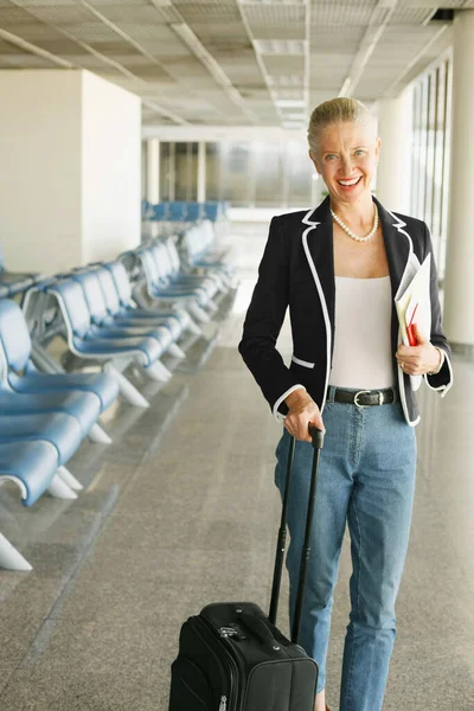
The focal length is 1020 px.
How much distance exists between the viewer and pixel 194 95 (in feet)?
50.8

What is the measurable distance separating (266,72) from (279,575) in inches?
412

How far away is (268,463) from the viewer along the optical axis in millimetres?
5289

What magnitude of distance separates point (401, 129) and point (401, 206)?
1.26m

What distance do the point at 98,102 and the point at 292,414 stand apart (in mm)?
10319

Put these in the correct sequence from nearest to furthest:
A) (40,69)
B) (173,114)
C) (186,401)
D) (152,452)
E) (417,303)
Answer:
(417,303), (152,452), (186,401), (40,69), (173,114)

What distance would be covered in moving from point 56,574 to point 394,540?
1.77 metres

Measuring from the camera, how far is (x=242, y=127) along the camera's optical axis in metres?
27.4

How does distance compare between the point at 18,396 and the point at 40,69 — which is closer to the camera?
the point at 18,396

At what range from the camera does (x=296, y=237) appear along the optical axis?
7.35ft

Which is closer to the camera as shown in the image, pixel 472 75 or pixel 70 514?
pixel 70 514

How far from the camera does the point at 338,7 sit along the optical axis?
7516 millimetres

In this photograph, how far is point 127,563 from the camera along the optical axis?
12.5 ft

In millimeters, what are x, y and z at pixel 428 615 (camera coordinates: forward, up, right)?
(3391, -862, 634)

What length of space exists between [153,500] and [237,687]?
8.78 ft

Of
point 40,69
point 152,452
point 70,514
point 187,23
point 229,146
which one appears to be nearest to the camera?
point 70,514

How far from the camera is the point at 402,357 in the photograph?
2.12 m

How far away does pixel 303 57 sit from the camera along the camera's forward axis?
10.6 metres

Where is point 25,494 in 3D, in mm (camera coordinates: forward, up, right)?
(3371, -459, -697)

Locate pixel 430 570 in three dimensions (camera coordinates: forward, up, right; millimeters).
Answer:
(3807, -800, 721)

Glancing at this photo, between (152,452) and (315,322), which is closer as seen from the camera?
(315,322)

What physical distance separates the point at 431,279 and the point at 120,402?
445cm

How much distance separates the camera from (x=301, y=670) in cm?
202
